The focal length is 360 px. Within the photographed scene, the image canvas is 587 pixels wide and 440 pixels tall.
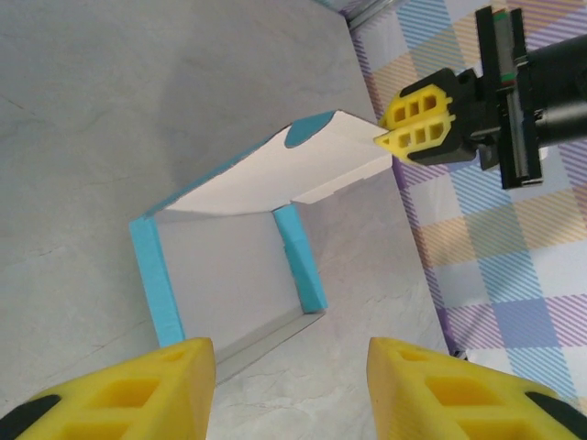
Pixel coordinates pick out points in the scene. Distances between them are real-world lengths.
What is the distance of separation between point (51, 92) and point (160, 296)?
192 mm

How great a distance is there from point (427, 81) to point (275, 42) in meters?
0.369

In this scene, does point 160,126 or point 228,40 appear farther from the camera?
point 228,40

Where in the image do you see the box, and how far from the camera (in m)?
[229, 266], 0.370 m

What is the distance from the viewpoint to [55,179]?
0.275m

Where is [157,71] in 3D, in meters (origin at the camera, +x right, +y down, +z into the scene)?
(-0.135, -0.155, 0.368)

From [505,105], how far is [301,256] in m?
0.269

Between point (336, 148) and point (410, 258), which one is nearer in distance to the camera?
point (336, 148)

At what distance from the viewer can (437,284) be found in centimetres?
75.0

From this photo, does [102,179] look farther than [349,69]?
No

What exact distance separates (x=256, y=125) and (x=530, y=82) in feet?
1.043

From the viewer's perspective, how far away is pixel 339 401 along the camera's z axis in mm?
435

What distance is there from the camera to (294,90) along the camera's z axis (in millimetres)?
535

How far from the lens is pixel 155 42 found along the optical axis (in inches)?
14.78

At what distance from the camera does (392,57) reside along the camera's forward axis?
0.755 m

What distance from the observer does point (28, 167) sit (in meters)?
0.264

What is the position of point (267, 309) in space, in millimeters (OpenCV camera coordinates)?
(-23, 96, 391)

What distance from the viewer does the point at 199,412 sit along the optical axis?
7.9cm
